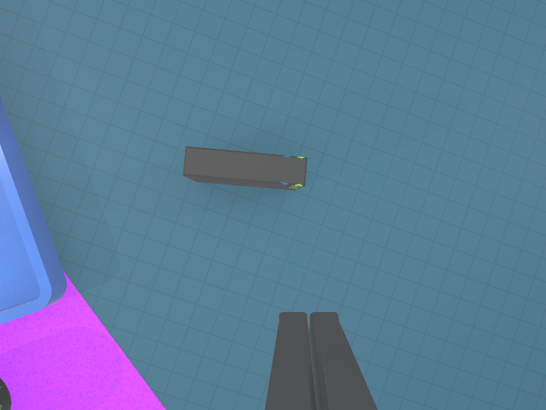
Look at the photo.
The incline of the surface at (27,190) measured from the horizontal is 90°.
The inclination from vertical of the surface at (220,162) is 90°.
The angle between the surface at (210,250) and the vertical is 90°.
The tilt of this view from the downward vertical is 4°.
